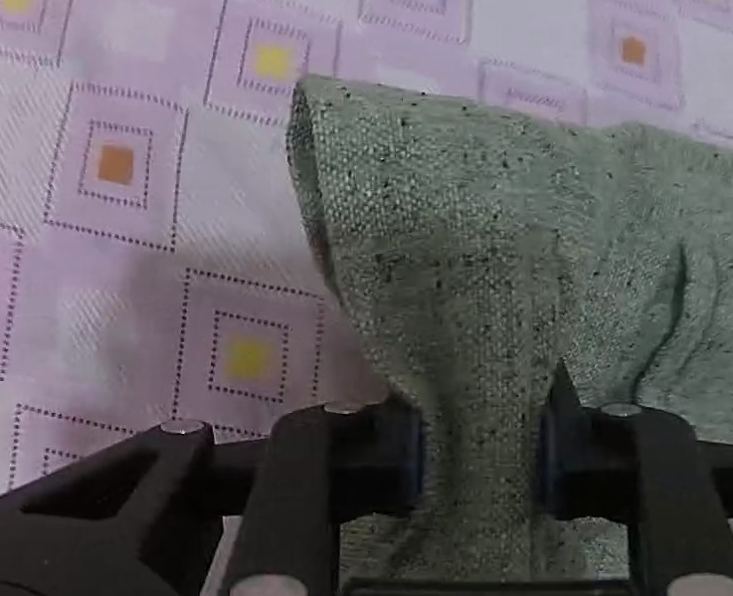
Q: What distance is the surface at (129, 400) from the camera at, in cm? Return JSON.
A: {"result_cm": 18.3}
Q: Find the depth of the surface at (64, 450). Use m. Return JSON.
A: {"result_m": 0.178}
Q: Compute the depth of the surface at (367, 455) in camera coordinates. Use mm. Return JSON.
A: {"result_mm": 106}
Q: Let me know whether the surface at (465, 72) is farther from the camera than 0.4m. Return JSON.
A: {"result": false}
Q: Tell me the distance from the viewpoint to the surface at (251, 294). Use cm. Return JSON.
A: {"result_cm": 19.3}
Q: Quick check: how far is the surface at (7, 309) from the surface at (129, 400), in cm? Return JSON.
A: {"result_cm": 4.1}
